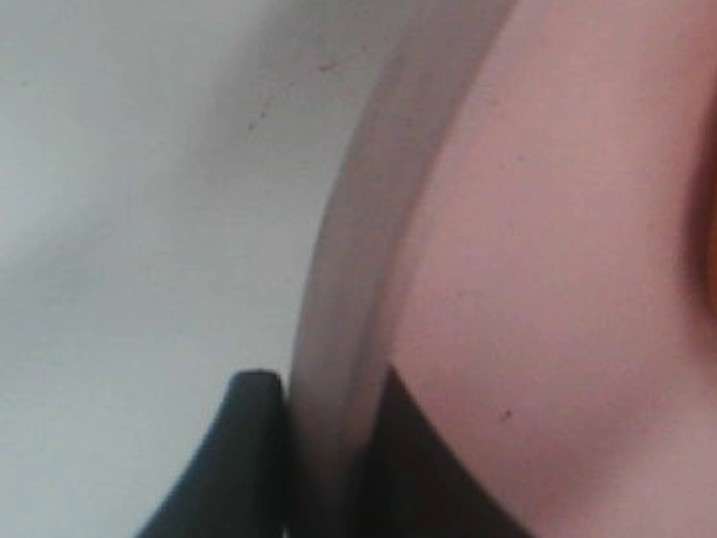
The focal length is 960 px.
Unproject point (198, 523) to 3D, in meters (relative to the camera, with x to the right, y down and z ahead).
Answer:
(-0.014, 0.022, 0.084)

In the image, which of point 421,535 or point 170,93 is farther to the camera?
point 170,93

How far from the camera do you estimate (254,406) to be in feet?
0.346

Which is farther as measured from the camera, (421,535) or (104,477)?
(104,477)

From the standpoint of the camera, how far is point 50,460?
21.5cm

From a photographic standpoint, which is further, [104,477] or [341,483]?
[104,477]

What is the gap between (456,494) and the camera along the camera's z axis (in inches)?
3.49

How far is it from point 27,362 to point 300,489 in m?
0.120

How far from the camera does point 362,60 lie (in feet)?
0.718

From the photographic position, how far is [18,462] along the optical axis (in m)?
0.211

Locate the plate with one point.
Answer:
(543, 260)

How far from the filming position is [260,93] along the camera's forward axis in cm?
20.8

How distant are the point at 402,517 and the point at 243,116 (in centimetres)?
13.8

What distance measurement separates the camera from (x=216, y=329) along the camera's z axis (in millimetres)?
224

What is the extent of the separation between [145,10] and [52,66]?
2.2 centimetres

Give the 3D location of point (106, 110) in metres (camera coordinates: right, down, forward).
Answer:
(-0.051, -0.032, 0.191)

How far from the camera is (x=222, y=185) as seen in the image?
0.693 feet
